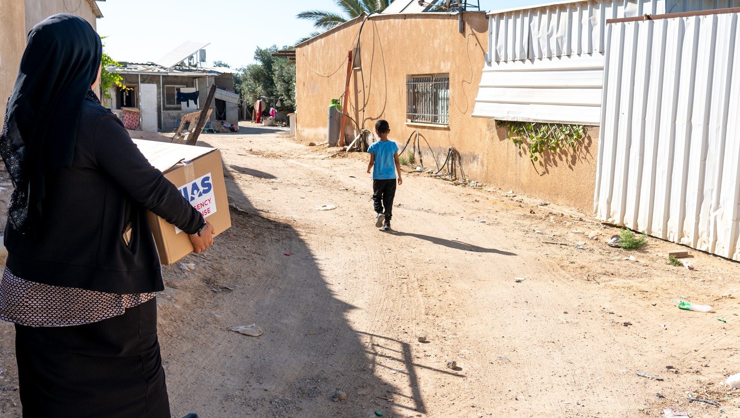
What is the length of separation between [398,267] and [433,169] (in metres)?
7.26

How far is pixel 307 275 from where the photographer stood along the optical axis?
6.03 m

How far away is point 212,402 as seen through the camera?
3.51 meters

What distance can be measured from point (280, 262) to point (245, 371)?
243 cm

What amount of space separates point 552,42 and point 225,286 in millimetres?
6814

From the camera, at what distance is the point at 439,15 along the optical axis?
13217 millimetres

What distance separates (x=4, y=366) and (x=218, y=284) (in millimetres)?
2129

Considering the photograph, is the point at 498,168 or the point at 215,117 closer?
the point at 498,168

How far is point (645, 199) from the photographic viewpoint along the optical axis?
7709mm

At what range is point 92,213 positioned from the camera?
2.19m

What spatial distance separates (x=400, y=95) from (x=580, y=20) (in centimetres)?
617

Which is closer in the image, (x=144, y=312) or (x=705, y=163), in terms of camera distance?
(x=144, y=312)

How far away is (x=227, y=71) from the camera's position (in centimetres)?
3329

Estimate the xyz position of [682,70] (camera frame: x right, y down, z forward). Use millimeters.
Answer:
(3431, -1520, 7119)

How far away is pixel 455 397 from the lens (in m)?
3.78

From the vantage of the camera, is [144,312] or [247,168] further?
[247,168]

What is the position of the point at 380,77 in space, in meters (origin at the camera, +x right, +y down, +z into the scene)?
(0.27, -3.21, 15.87)

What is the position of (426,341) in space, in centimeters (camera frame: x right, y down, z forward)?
(40, 95, 462)

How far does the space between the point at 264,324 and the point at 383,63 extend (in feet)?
38.9

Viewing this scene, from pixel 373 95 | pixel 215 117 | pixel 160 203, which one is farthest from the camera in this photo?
pixel 215 117

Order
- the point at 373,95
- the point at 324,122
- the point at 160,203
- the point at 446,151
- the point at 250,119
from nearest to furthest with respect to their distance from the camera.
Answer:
the point at 160,203 → the point at 446,151 → the point at 373,95 → the point at 324,122 → the point at 250,119

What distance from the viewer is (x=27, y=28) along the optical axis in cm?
976

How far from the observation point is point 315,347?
4384mm
